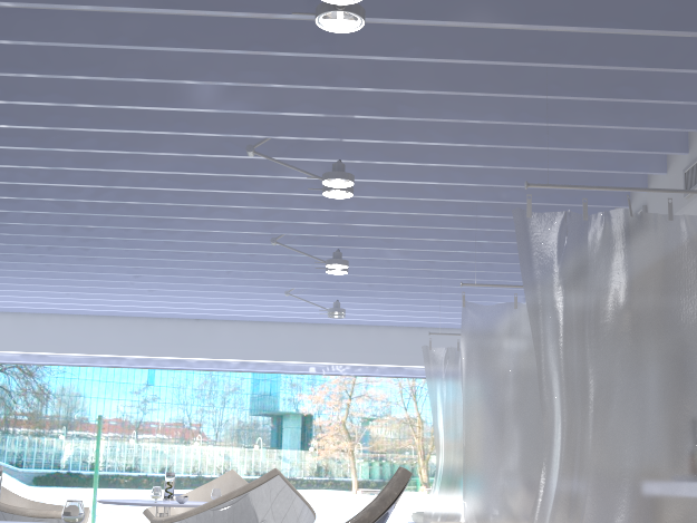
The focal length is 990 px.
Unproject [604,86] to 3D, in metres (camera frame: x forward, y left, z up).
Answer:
(4.52, -1.18, 0.80)

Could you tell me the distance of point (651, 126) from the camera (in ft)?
15.9

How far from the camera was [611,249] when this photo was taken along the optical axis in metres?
4.15

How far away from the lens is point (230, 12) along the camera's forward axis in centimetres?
383

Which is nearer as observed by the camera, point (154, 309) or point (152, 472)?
point (154, 309)

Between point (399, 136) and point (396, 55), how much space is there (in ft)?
3.46

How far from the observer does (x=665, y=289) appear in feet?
13.6

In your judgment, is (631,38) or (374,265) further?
(374,265)

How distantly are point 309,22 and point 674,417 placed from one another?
87.9 inches

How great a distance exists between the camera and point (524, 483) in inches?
239

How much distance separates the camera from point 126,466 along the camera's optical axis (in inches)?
501

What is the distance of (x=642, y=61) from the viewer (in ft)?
13.7

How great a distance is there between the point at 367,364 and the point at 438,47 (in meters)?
7.40

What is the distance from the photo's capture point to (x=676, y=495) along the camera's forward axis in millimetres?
3971

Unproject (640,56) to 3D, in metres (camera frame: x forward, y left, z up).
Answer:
(4.18, -1.24, 0.87)

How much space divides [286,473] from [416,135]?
8.35 meters

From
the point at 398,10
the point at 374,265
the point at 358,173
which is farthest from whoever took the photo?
the point at 374,265

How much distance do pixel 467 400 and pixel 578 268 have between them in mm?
2227

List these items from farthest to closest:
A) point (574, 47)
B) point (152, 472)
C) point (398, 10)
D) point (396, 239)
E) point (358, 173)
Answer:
1. point (152, 472)
2. point (396, 239)
3. point (358, 173)
4. point (574, 47)
5. point (398, 10)

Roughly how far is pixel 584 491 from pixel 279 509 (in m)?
1.96

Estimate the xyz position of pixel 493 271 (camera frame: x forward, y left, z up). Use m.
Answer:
(8.27, -1.22, -0.08)

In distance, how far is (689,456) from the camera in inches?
157
